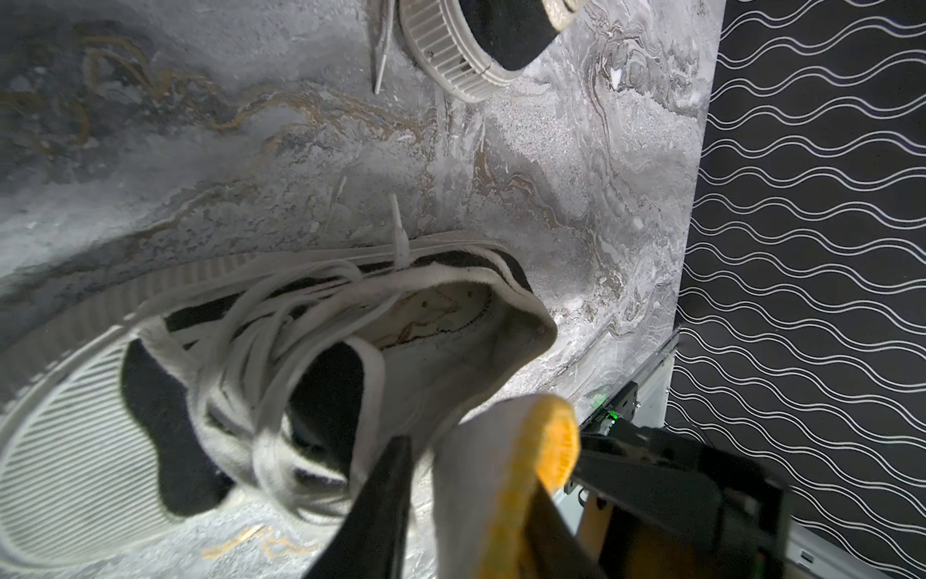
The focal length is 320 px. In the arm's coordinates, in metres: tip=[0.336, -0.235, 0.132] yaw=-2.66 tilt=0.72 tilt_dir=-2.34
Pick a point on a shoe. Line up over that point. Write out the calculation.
Shoe: pixel (246, 370)
Going straight down, the gripper lands at: (322, 326)
Offset right in the image ≈ -0.043 m
Offset up in the image ≈ 0.022 m (as if seen from straight overhead; perspective puts the point's pixel below the landing spot)
Image right, in the arm's axes = (cos(yaw), sin(yaw)) = (cos(-2.66), sin(-2.66)) = (-0.886, -0.463)
Image up, in the arm's axes = (-sin(yaw), cos(yaw)) = (0.463, -0.886)
Move = offset right × image right + offset up × image up = -0.043 × (-0.886, -0.463) + 0.022 × (0.463, -0.886) = (0.048, 0.000) m
Target = tip + move = (0.336, -0.235) + (0.048, 0.000) = (0.384, -0.235) m
Length of the move = √(0.048² + 0.000²) = 0.048 m
Lined up already (within 0.02 m)? 0.048 ≥ 0.02, so no
